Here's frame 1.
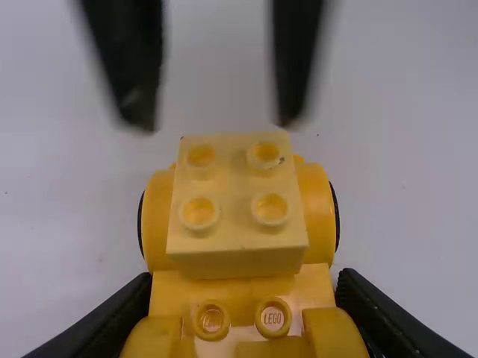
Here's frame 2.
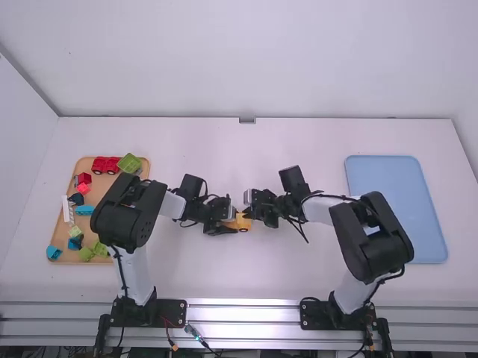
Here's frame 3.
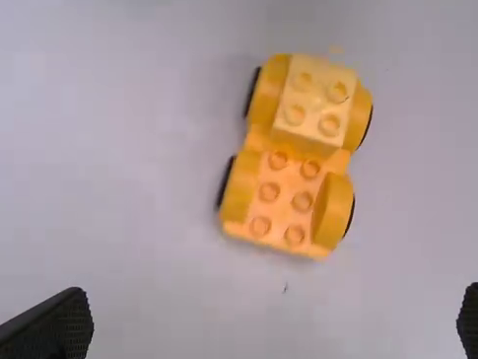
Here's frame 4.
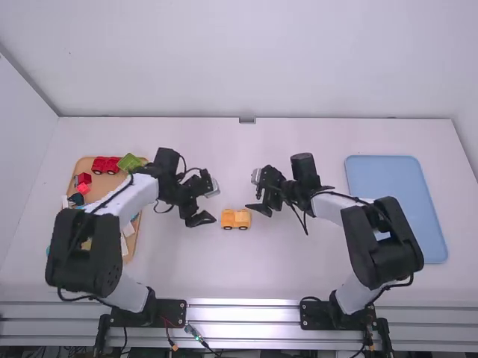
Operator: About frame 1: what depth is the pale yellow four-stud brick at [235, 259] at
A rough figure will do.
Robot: The depth of the pale yellow four-stud brick at [235, 259] is 7 cm.
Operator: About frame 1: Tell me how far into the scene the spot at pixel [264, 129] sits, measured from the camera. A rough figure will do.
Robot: From where the picture was taken, the spot at pixel [264, 129] is about 14 cm away.
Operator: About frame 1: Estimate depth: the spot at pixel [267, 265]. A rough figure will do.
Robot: From the lens, the spot at pixel [267, 265] is about 7 cm away.
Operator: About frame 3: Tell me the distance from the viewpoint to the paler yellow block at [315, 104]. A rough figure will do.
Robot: From the lens, the paler yellow block at [315, 104] is about 16 cm away.
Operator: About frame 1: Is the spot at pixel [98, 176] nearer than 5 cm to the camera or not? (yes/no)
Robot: no
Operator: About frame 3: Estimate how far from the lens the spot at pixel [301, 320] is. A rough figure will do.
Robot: Along the camera's viewing axis, the spot at pixel [301, 320] is 18 cm out.
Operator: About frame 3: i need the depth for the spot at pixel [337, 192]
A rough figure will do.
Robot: The range from the camera to the spot at pixel [337, 192] is 16 cm.
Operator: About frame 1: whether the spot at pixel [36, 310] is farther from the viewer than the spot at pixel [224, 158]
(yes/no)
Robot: yes
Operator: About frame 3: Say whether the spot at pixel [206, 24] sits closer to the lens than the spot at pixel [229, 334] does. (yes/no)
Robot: no
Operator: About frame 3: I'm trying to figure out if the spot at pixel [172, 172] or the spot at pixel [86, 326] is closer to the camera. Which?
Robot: Of the spot at pixel [86, 326] and the spot at pixel [172, 172], the one nearer the lens is the spot at pixel [86, 326].
